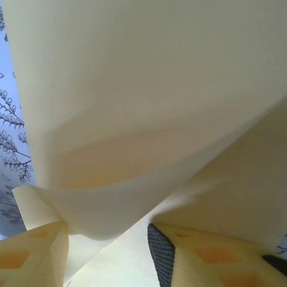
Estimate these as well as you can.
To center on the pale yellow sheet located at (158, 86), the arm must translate right.
